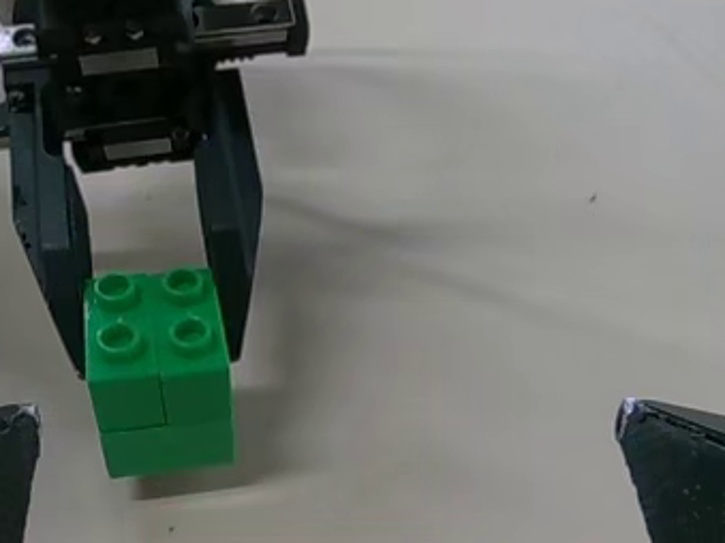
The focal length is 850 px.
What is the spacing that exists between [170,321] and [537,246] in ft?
0.456

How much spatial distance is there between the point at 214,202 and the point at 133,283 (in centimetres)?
2.9

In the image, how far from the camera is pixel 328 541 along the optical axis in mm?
194

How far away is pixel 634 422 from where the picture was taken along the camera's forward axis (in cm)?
10.1

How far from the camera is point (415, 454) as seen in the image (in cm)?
21.5

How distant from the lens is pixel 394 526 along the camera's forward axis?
0.651 ft

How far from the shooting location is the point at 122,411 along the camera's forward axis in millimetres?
179

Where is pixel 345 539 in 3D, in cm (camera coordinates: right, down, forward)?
(-0.4, 6.3, 19.5)

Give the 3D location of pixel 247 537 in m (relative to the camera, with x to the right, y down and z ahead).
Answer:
(-0.027, 0.063, 0.194)

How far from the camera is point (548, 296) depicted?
0.871 feet

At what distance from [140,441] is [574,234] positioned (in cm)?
16.7

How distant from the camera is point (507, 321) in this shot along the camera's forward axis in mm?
255

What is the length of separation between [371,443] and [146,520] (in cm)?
6.0

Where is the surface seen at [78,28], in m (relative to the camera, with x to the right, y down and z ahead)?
(-0.067, -0.057, 0.197)

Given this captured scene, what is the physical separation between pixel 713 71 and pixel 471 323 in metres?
0.202

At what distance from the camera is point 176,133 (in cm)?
22.8

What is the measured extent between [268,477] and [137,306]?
0.055 metres

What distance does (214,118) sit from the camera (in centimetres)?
21.9
